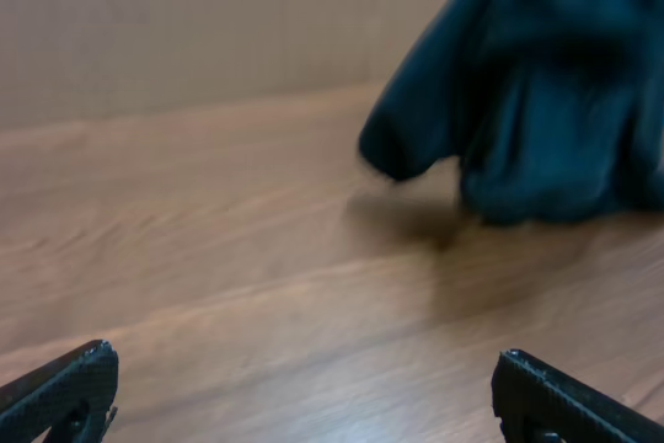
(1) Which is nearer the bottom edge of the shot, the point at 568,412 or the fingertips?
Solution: the point at 568,412
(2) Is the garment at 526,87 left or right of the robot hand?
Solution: right
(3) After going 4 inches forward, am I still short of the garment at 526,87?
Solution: yes
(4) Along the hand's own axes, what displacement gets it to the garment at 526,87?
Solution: right by 6.0 inches / up by 1.4 inches / forward by 8.6 inches
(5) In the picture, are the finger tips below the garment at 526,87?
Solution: yes
